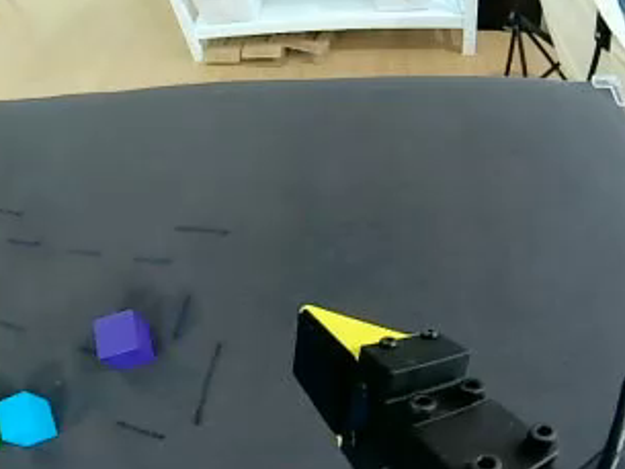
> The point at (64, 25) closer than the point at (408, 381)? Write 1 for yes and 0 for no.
0
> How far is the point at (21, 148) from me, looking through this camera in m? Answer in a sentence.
I'd say 0.413 meters.
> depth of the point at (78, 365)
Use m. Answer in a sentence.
The depth is 0.276 meters.
